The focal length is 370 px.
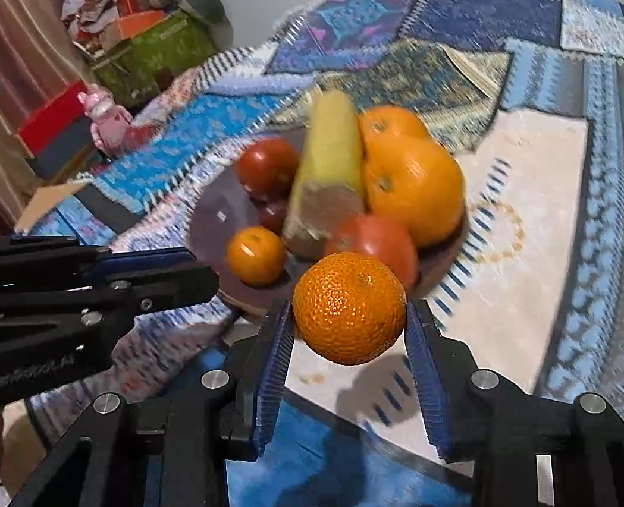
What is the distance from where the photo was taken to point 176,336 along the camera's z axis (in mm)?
213

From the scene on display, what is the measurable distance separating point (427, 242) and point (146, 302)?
0.154 metres

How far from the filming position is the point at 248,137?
354 millimetres

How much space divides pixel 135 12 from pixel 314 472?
1680 millimetres

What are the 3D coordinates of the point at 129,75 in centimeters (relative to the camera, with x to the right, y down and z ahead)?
(-81.0, -74.0, 131.5)

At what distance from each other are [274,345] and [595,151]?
260mm

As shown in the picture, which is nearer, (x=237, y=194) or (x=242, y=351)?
(x=242, y=351)

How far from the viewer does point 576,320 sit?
155mm

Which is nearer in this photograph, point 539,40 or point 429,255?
point 429,255

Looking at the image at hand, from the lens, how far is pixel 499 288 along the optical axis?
0.621 feet

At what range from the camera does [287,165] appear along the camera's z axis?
0.260 m

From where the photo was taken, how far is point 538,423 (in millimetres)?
62

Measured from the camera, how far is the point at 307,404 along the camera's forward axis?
0.590 ft

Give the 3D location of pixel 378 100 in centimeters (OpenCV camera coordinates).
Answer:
(6.5, -15.1, 33.8)

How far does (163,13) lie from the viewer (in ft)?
4.170

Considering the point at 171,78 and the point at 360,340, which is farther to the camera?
the point at 171,78

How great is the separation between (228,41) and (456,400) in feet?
6.085
